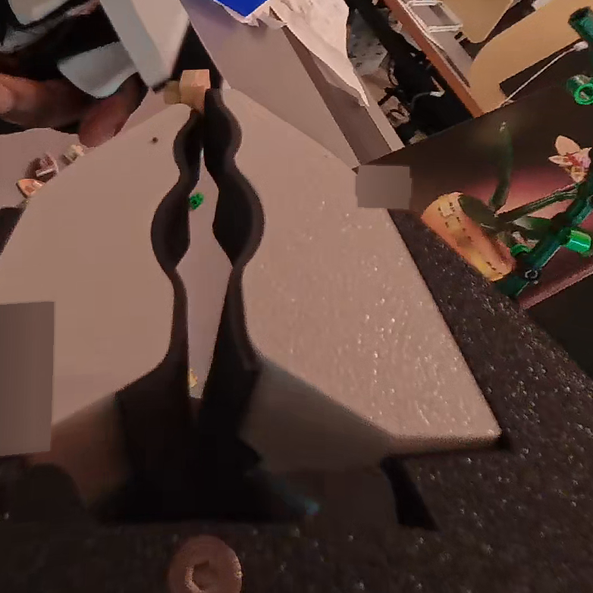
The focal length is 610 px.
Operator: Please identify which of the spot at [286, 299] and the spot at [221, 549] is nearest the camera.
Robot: The spot at [221, 549] is closer.
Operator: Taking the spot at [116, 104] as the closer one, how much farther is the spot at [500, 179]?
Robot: Roughly 224 millimetres farther from the camera.
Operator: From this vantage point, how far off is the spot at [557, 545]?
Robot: 66 millimetres from the camera.
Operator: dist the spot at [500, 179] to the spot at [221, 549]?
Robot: Estimated: 392 millimetres.
